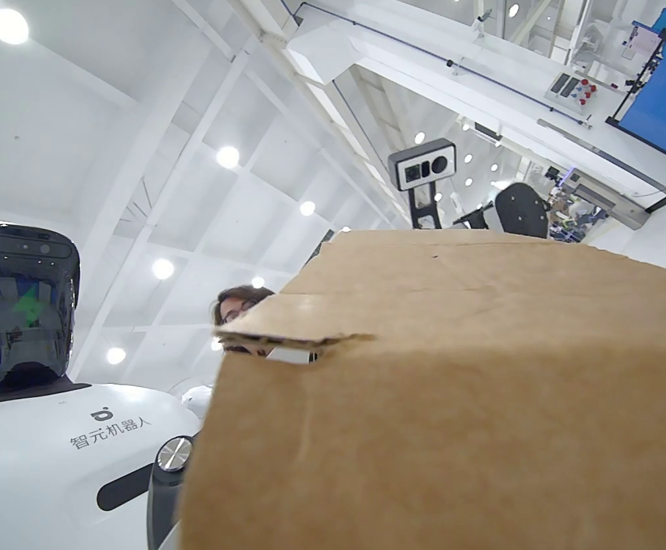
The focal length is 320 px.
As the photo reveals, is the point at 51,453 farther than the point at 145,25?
No

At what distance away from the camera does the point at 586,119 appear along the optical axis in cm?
306.2

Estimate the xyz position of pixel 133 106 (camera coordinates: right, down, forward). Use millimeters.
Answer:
(-1786, -1479, 2873)

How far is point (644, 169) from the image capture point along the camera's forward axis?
286.0 cm

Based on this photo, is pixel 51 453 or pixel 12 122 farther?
pixel 12 122

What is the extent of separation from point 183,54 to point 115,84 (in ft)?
2.082

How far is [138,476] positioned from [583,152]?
4.179 meters

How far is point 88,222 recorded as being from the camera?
2.886 m

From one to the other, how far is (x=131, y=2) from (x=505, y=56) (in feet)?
11.230

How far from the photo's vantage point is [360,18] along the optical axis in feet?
10.887

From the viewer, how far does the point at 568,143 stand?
3.172 m

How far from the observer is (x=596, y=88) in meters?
3.027

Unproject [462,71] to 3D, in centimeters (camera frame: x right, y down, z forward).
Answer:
(131.6, -210.5, 332.4)

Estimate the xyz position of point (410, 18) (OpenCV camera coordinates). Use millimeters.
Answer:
(773, -2631, 3315)

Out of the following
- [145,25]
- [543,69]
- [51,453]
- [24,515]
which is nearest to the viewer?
[24,515]

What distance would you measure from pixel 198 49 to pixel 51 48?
3.606 ft

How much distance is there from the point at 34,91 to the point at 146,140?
2.646 ft

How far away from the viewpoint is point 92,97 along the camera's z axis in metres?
2.648

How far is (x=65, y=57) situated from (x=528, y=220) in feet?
11.359

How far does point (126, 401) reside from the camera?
1.169ft

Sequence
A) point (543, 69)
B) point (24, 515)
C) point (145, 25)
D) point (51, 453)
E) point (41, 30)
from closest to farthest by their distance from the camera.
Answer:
point (24, 515) < point (51, 453) < point (41, 30) < point (145, 25) < point (543, 69)

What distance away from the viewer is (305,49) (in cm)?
306.5

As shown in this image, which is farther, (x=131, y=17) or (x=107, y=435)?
(x=131, y=17)
